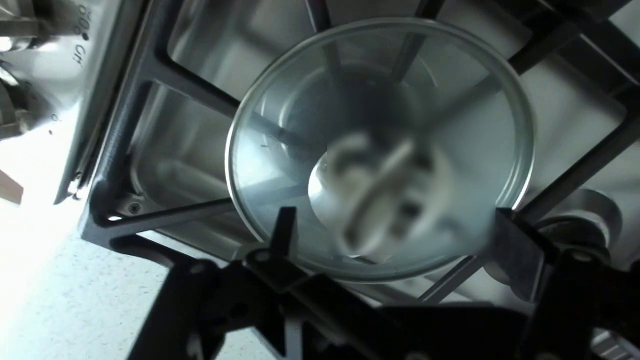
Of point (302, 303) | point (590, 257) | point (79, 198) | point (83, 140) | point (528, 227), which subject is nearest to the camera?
point (302, 303)

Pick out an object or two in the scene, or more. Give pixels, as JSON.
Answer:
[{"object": "lid", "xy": [380, 150]}]

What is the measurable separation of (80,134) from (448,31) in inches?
8.56

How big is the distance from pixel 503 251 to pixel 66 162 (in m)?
0.254

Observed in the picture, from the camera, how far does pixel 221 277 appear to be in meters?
0.111

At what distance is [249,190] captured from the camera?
0.214 m

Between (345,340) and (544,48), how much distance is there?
185 millimetres

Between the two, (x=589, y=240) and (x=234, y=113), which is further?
(x=589, y=240)

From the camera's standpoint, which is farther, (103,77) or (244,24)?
(244,24)

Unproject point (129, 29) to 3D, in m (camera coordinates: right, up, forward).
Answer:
(-0.104, 0.082, 0.198)

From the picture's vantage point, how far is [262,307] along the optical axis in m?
0.115

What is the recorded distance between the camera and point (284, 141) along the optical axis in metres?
0.206

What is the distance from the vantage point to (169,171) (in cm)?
29.0

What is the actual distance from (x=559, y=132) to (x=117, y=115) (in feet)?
1.012

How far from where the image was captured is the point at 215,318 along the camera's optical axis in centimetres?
10.8

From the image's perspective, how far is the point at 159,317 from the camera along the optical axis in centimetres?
8.8

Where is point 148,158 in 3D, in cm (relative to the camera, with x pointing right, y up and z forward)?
(-13.2, 1.8, 27.9)

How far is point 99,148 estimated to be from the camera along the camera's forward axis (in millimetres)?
240
